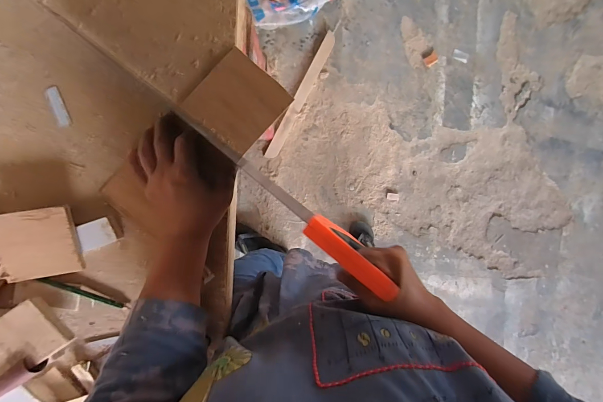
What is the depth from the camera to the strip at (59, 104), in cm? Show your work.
Edges: (49, 86), (66, 127)
True size across the view ≈ 5.4 cm
Size in the image = √((66 - 49)² + (127 - 86)²) = 44 px
Focal length ≈ 300 px
Depth = focal length · true size / size in the image = 300 · 5.4 / 44 = 36.8 cm
